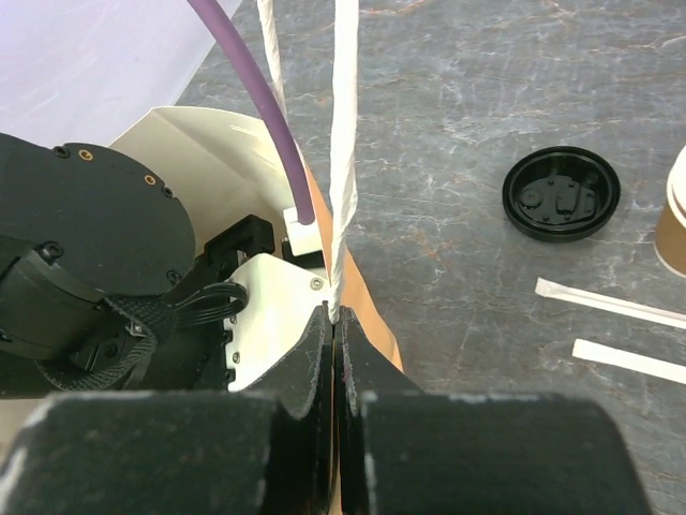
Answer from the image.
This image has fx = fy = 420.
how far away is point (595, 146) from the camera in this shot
Approximately 38.9 cm.
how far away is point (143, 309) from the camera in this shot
Approximately 12.8 cm.
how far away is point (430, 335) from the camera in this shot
Approximately 38.5 cm.
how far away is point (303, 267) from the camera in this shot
Approximately 19.7 cm.
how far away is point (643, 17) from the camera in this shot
Approximately 41.7 cm.
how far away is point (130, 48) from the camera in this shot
Approximately 64.5 cm.
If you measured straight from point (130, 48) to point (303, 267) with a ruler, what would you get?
Straight line: 63.7 cm.
